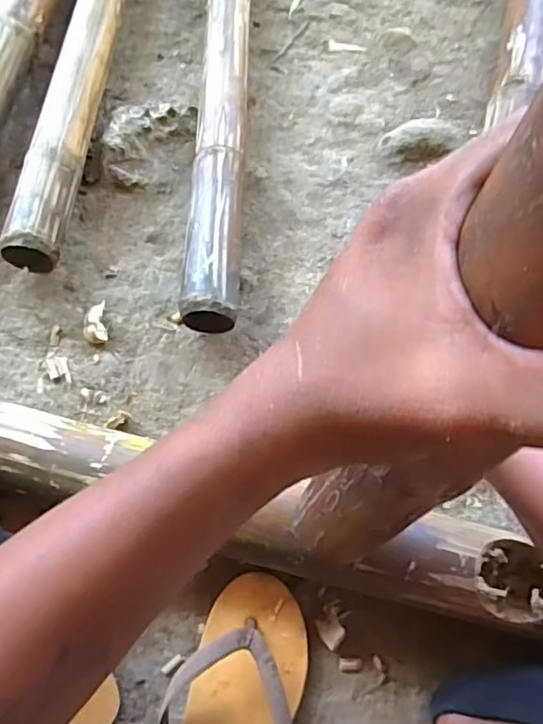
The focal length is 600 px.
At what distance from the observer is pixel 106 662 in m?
0.203

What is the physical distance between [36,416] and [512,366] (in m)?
0.439

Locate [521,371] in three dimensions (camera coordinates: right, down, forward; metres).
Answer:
(0.060, 0.002, 0.152)

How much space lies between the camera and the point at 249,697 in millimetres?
500

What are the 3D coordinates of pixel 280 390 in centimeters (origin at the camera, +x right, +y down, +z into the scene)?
(0.2, 0.9, 18.7)

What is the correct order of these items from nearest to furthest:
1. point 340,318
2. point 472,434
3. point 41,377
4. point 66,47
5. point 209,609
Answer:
1. point 472,434
2. point 340,318
3. point 209,609
4. point 41,377
5. point 66,47

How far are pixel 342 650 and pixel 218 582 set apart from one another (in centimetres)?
12.3

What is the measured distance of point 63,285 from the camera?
628 mm

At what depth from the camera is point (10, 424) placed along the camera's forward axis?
1.610 feet

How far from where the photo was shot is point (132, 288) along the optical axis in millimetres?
632

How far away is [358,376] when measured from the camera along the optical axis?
0.566ft

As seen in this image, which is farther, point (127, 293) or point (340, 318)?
point (127, 293)

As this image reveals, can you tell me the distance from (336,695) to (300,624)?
66 mm

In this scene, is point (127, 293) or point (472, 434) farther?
point (127, 293)

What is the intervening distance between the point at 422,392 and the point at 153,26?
80.6cm

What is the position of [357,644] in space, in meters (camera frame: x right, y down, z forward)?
(0.073, 0.248, 0.537)

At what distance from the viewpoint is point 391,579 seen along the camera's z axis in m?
0.488

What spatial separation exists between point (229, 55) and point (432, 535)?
56.2 cm

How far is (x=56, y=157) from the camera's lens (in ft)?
2.005

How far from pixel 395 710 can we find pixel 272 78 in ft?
2.321

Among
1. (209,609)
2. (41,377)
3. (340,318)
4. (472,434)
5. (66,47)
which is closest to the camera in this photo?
(472,434)

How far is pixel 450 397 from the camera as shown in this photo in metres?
0.157

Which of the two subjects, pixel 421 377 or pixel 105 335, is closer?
pixel 421 377
